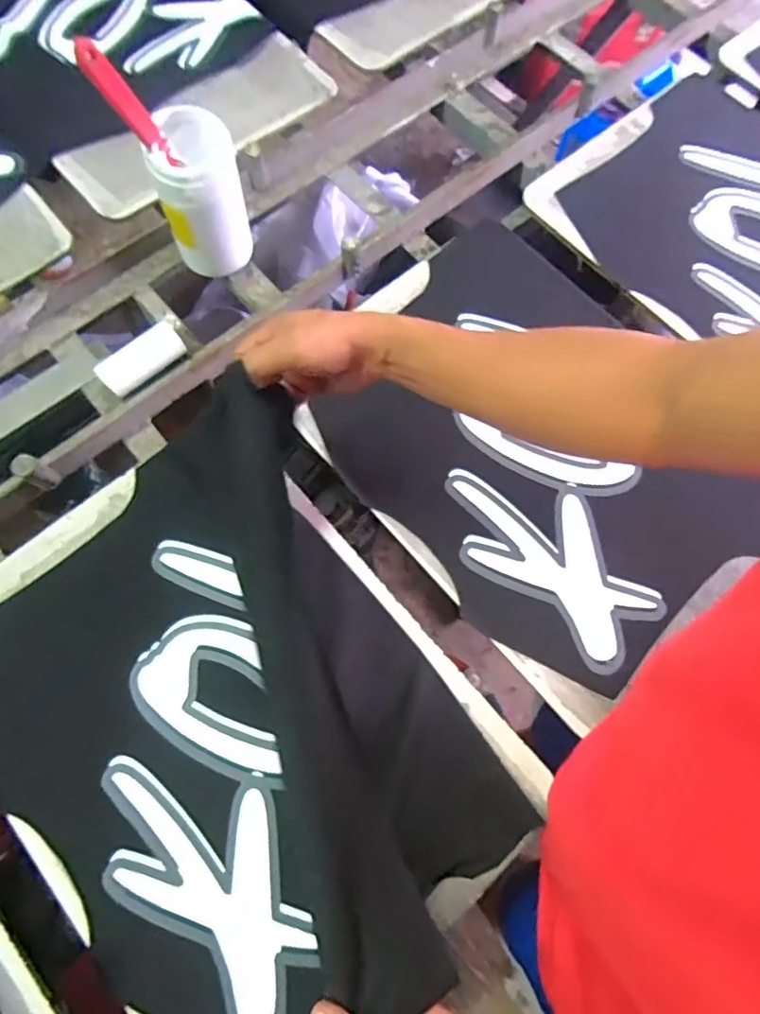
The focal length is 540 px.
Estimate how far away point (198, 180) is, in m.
0.59
